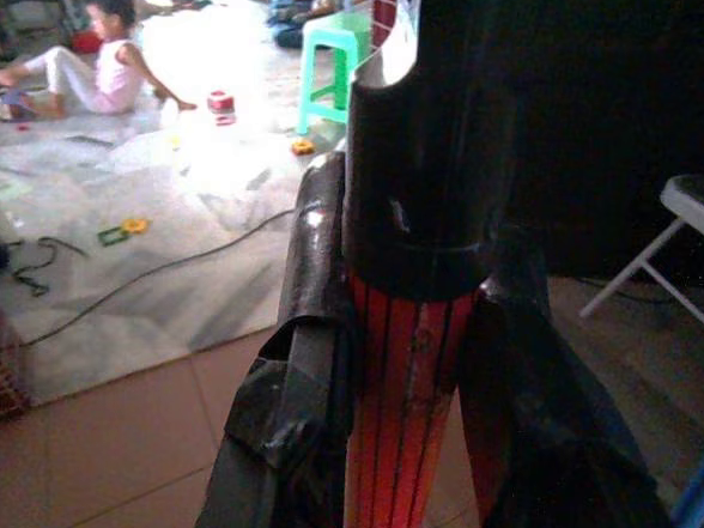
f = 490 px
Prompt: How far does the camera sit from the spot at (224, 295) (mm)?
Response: Approx. 1205 mm.

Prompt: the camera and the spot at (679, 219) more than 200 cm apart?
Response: Nope.

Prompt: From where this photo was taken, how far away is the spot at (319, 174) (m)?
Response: Approx. 0.095 m.

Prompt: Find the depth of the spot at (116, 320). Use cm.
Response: Approx. 113.9 cm.

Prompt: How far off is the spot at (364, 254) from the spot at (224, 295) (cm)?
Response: Approx. 118.0 cm.

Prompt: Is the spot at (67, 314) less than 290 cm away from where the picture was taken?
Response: Yep.

